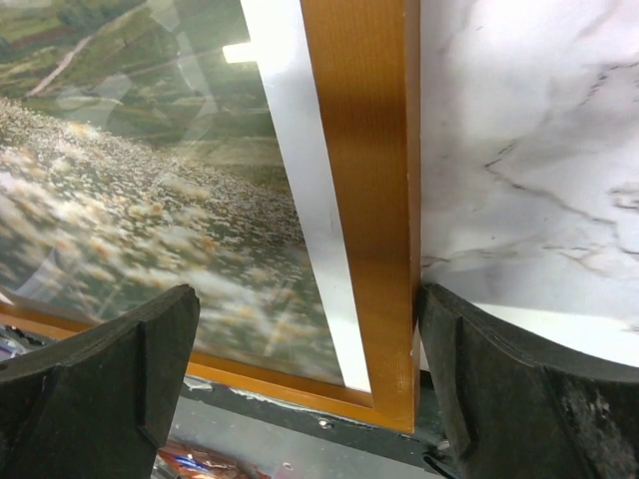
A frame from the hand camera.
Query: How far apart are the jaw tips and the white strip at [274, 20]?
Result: 9.1 cm
